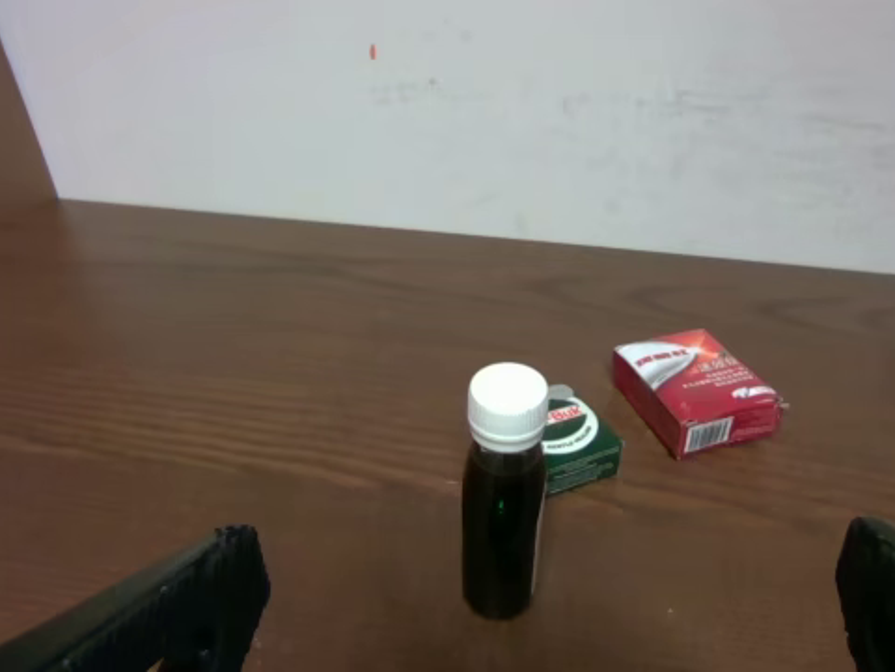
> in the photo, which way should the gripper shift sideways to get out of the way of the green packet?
Left.
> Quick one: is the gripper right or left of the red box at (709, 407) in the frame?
Left.
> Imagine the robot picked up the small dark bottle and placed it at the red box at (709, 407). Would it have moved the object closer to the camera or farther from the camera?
Farther.
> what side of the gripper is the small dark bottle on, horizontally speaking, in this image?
Left.
